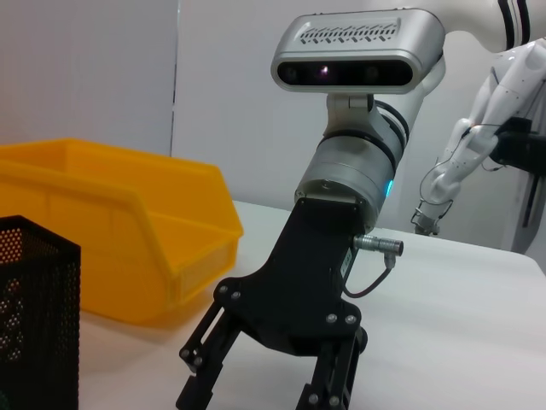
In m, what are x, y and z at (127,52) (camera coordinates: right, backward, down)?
(-0.193, -0.721, -0.213)

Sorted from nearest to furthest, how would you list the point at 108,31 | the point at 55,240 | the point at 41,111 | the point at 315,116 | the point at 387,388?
the point at 55,240
the point at 387,388
the point at 41,111
the point at 108,31
the point at 315,116

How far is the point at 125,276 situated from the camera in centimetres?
41.4

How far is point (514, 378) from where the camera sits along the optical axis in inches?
16.70

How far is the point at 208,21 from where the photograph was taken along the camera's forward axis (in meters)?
0.84

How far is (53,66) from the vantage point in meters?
0.58

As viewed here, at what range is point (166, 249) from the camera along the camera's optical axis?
0.53 m

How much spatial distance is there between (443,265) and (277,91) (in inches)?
14.87

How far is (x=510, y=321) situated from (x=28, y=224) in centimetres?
45.6

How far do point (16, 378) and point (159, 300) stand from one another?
13.6 centimetres

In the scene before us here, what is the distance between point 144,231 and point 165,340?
9.2 cm

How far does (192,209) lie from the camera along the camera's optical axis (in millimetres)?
519

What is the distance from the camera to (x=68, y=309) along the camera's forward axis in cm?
29.6

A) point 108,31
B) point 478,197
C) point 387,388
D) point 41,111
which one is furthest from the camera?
point 478,197

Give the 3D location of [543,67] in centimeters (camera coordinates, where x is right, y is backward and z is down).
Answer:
(90.3, -172.1, -46.0)

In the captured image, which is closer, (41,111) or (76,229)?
(76,229)

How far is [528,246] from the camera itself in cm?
180.3

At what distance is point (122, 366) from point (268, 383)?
10.6cm

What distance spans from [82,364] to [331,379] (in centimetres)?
21.0

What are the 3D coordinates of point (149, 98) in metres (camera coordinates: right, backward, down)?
(-0.181, -0.802, -0.167)

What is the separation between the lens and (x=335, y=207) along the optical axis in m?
0.32

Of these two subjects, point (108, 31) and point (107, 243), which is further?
point (108, 31)

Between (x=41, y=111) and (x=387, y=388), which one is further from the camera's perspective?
(x=41, y=111)
